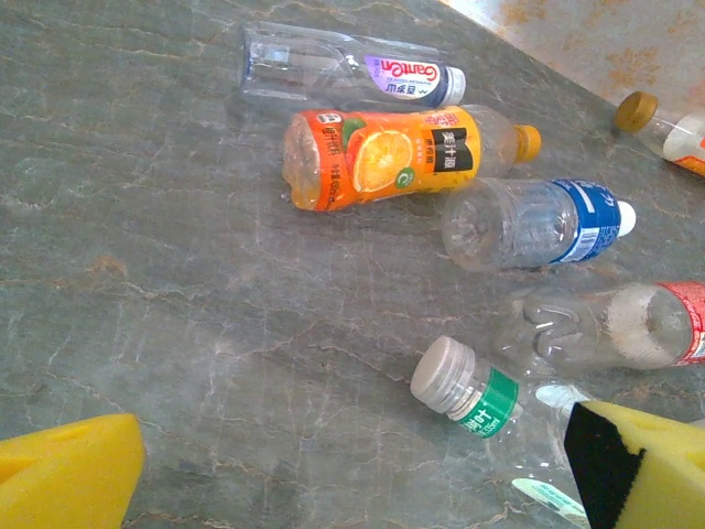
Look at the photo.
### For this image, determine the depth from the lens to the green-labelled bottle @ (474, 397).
The depth is 9.1 inches.

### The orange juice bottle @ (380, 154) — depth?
10.5 inches.

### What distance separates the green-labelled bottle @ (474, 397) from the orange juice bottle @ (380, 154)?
5.9 inches

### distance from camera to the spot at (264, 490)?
Maybe 8.6 inches.

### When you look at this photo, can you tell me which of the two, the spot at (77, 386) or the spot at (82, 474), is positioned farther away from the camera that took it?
The spot at (77, 386), it's more distant.

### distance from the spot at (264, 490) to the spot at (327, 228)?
6.5 inches

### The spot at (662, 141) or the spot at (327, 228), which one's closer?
The spot at (327, 228) is closer.

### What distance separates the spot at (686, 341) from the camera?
About 11.2 inches.

